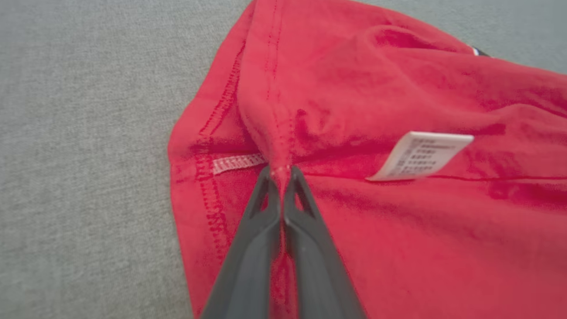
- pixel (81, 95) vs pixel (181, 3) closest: pixel (81, 95)
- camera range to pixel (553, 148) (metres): 0.130
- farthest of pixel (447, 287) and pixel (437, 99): pixel (437, 99)
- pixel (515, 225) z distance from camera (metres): 0.113
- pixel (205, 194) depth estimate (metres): 0.112
